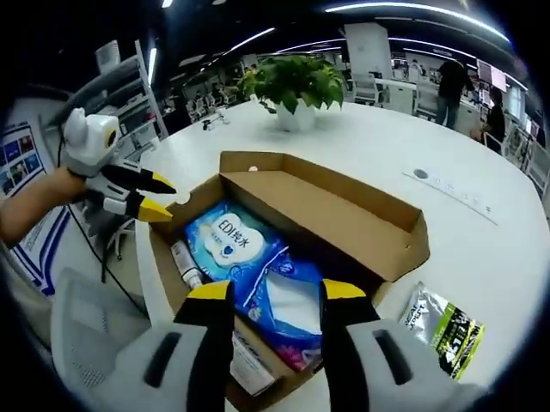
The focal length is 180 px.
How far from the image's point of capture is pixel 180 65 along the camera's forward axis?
13.451 ft

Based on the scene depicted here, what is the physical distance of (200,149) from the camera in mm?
721

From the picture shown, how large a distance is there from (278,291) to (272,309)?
21mm

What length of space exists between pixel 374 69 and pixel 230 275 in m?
5.610

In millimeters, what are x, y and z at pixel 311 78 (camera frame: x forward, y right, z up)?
(462, 112, 390)

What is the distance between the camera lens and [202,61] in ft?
14.349

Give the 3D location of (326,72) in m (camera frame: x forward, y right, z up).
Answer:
(0.464, 0.165, 0.428)

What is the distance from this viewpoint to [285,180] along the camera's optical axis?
0.334m

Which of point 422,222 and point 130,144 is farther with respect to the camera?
point 130,144

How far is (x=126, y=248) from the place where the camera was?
1491 mm

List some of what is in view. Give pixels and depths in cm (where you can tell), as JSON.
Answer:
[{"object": "potted plant", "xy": [296, 86], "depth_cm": 48.0}, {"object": "round white table", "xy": [387, 146], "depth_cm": 44.2}, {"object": "grey chair", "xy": [86, 318]}, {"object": "box", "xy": [172, 275], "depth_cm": 19.7}]

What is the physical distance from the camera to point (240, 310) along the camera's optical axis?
0.572ft

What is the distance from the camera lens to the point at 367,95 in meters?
2.436

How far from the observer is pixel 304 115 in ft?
1.918

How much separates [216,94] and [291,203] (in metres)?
6.266

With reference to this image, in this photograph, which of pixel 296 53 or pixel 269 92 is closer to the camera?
pixel 269 92

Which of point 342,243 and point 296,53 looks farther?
point 296,53

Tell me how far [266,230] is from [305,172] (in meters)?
0.162
